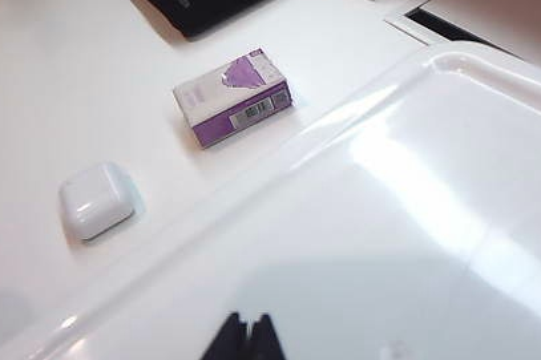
The gripper needs to line up with the purple-and-white box at pixel [230, 98]; what side-to-side move does that take?
left by 5.2 centimeters

Looking at this photo, what's the depth of the purple-and-white box at pixel [230, 98]?
approximately 42.5 centimeters

